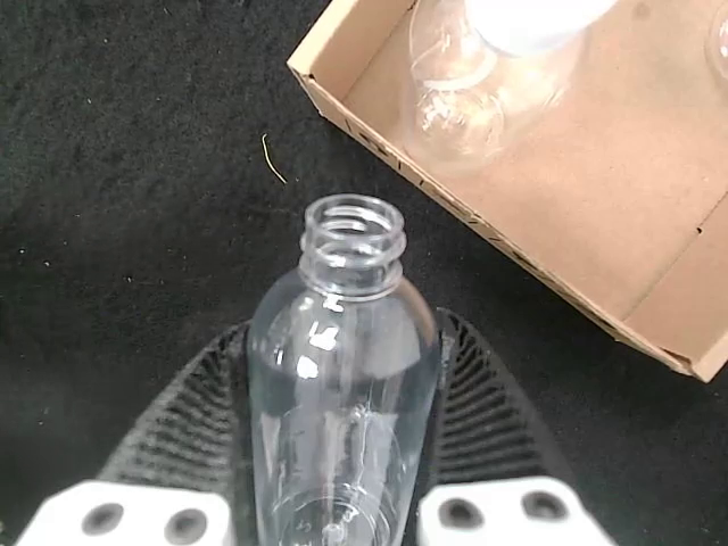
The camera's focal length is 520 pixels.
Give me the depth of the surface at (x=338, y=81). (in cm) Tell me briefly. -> Maybe 18.3 centimeters.
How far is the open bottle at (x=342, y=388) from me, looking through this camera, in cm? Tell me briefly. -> Roughly 10.9 centimeters from the viewpoint.
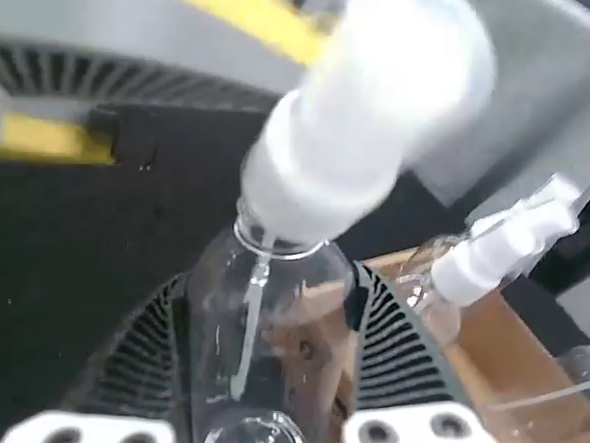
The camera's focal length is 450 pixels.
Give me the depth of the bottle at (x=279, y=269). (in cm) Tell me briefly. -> Maybe 10.4 centimeters.
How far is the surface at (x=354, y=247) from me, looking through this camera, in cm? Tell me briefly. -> Roughly 35.7 centimeters from the viewpoint.
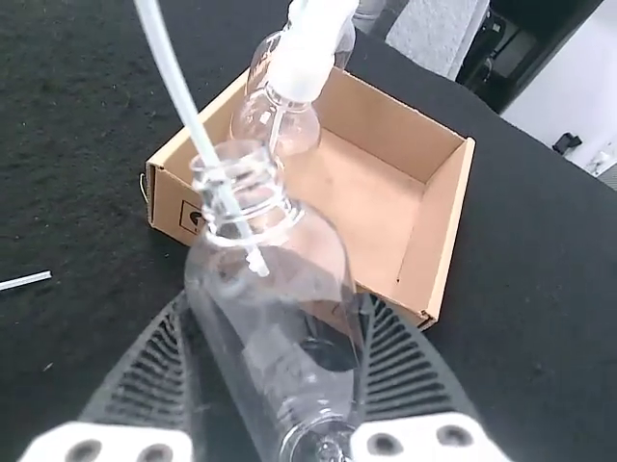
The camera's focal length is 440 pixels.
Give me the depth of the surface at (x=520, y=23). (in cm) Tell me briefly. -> Maybe 100.2 centimeters.
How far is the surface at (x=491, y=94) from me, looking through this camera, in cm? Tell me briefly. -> Roughly 112.8 centimeters from the viewpoint.
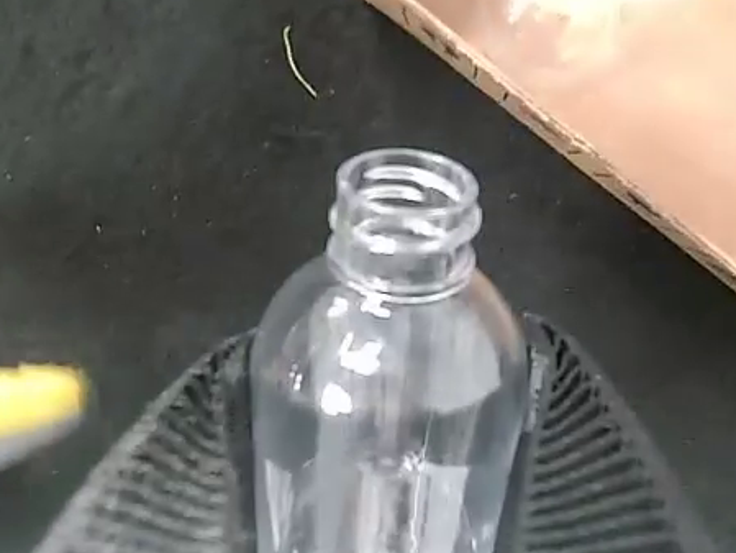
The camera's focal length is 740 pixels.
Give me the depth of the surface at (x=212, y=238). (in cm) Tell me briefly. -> Maybe 22.5 centimeters.
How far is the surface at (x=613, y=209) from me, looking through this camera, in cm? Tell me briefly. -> Roughly 20.8 centimeters from the viewpoint.
